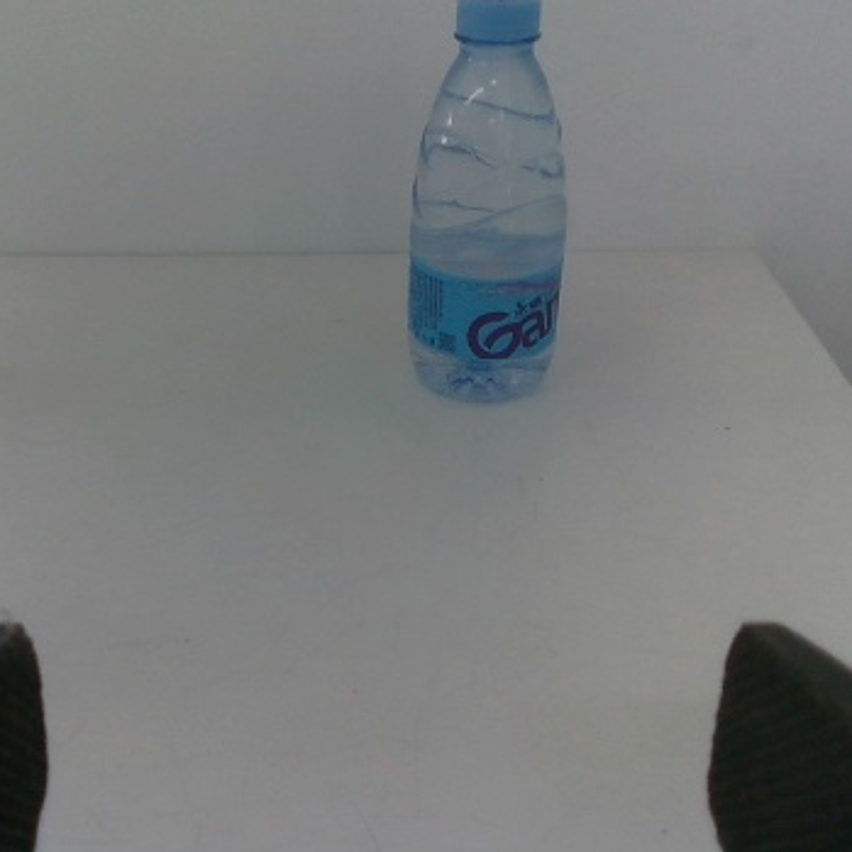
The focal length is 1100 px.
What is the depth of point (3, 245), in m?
0.63
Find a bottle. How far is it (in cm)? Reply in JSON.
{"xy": [487, 228], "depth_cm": 44.0}
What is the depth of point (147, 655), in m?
0.35
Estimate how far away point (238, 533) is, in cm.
40.5
